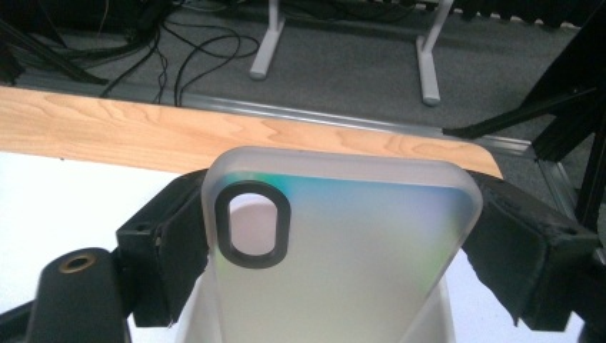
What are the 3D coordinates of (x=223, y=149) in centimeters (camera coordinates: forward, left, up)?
(30.4, 7.7, 2.1)

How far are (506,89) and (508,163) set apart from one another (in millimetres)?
486

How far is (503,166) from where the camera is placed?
115.7cm

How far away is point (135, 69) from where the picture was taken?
52.35 inches

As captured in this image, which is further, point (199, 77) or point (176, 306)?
point (199, 77)

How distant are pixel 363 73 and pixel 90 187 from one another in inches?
52.94

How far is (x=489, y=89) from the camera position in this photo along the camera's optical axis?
1.435m

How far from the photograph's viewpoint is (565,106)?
988 millimetres

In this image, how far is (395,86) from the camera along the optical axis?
138.9 cm

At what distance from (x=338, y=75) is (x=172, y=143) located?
121.2cm

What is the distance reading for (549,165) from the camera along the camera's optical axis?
3.822 feet

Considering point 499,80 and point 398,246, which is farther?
point 499,80

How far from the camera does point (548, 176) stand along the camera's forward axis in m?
1.131

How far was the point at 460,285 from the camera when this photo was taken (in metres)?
0.216

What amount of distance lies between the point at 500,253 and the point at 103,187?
0.269 meters

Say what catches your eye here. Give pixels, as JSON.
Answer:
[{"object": "frosted clear phone case", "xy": [358, 263]}]

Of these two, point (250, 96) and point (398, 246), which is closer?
point (398, 246)

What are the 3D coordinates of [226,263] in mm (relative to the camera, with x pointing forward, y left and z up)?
(85, 21, -26)
